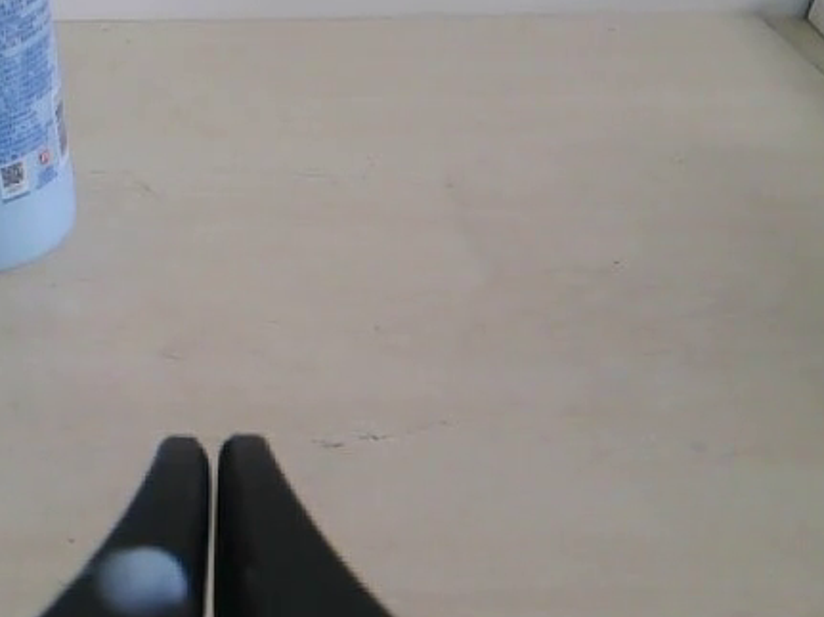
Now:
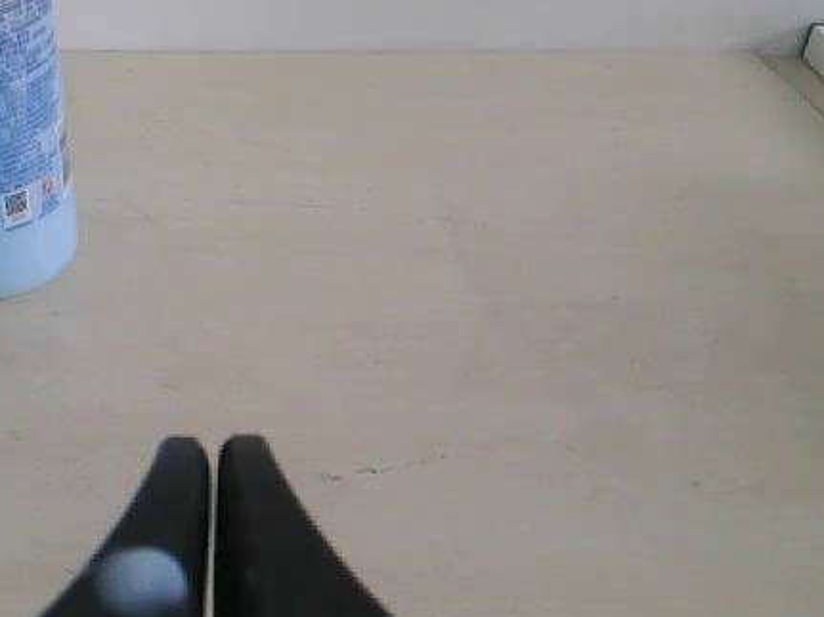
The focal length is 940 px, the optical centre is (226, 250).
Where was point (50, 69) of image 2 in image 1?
[44, 37]
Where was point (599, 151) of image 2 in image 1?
[600, 116]
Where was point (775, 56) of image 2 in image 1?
[779, 18]
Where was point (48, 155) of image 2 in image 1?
[44, 125]
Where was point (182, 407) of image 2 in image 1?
[183, 377]
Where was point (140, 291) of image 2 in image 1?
[139, 261]
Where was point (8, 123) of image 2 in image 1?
[3, 92]
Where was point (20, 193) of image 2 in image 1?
[16, 164]
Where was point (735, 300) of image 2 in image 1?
[737, 264]
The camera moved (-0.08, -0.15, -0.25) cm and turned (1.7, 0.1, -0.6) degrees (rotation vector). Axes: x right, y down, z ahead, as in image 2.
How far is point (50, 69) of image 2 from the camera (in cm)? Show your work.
In image 1: (44, 37)
Lens distortion: small
Without the rotation = (44, 37) rotated by (-1.7, -0.1, 0.6) degrees = (46, 64)
Disparity in y = 64 − 69 = -5 px, too small to triangulate
Depth by eye ≈ 39.3 cm
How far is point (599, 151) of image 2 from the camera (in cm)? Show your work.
In image 1: (600, 116)
Lens distortion: small
Without the rotation = (600, 116) rotated by (-1.7, -0.1, 0.6) degrees = (598, 148)
Disparity in y = 148 − 151 = -3 px, too small to triangulate
Depth by eye ≈ 54.0 cm
